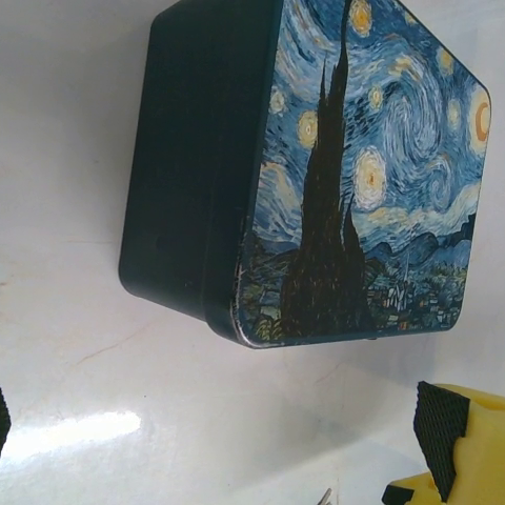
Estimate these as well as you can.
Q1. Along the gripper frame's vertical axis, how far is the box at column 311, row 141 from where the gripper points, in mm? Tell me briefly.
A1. The gripper should go 45 mm up.

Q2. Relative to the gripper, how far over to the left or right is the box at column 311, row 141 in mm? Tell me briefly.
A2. About 32 mm right.

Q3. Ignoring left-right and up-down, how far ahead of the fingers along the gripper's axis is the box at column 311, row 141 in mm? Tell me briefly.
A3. Around 63 mm to go.

